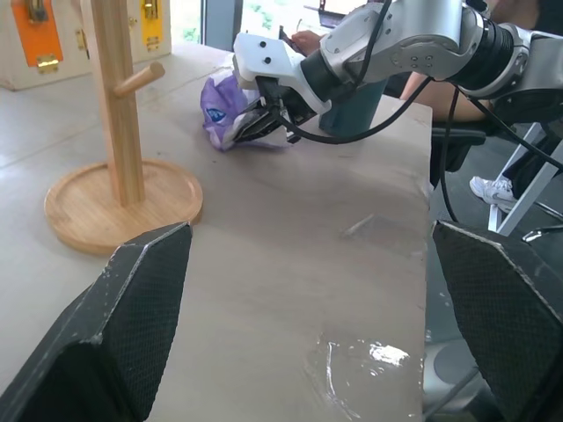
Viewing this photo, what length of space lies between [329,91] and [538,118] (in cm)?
20.3

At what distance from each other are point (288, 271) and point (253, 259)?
3.0cm

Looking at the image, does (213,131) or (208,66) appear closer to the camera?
(213,131)

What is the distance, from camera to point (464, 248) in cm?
8.0

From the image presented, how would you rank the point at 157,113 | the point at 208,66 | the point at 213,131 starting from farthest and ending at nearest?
the point at 208,66 > the point at 157,113 > the point at 213,131

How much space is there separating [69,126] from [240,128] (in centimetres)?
20.0

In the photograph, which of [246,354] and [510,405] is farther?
[246,354]

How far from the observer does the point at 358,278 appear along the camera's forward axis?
0.280 m

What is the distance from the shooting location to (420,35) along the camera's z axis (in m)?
0.280

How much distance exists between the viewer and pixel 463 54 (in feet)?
0.958

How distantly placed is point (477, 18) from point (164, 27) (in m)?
0.518

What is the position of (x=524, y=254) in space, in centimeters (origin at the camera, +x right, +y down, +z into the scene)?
(5.1, 0.9, 7.2)

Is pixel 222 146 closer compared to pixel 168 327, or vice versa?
pixel 168 327

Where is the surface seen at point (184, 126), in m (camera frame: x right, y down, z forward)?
(-0.125, -0.110, 0.440)

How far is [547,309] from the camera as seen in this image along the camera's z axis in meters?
0.062

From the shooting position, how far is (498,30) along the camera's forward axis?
0.301 m

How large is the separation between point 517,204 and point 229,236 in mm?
1444

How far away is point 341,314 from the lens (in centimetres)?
24.9

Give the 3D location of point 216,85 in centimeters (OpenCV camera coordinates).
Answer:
(-7.8, -15.1, 41.0)

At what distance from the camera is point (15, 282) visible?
22.4 cm

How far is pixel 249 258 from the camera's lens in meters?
0.278

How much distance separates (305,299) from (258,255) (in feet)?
0.179

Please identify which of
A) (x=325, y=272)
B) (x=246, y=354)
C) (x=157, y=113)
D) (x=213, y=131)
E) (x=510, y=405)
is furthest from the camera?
(x=157, y=113)
